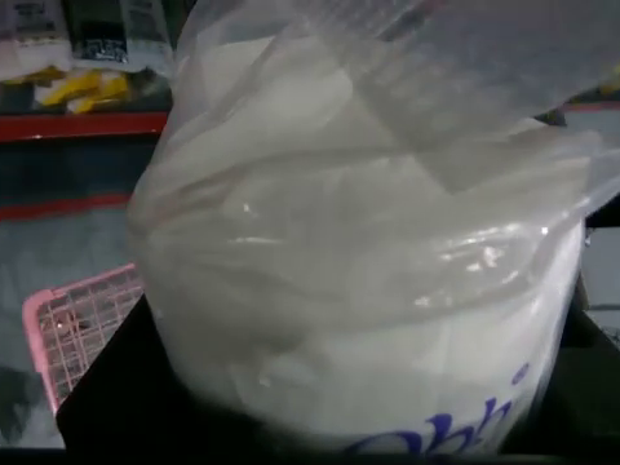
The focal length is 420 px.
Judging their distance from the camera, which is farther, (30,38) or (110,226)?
(110,226)

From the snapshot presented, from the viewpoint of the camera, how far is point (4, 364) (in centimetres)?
99.1

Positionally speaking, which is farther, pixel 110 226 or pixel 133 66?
pixel 110 226

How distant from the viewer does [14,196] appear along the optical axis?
0.968m

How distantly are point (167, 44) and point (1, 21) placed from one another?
224 mm

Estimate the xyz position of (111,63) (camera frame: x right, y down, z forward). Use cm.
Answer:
(-29.6, -25.2, 63.6)

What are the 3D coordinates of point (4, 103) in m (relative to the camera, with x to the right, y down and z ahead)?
(-0.460, -0.194, 0.639)

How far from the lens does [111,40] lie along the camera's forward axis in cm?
63.3

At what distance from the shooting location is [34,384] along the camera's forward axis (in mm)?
1009

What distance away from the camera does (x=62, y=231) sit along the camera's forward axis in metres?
1.091

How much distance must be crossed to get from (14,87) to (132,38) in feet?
0.630

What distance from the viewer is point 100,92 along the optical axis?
0.670 m

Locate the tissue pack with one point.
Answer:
(363, 258)

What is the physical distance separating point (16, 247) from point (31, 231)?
0.049 metres

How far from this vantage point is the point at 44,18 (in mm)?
613

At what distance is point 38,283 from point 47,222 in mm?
152

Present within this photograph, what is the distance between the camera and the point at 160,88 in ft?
2.333
